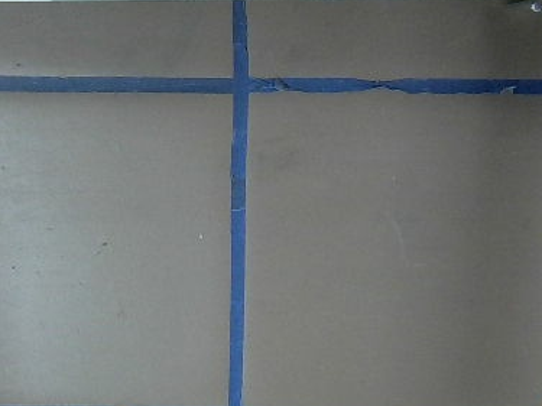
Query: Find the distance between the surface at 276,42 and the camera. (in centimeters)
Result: 44.6 cm
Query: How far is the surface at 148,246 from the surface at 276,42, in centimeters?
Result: 16.4 cm
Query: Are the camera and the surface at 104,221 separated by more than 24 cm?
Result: yes
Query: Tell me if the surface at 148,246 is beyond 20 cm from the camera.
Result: yes
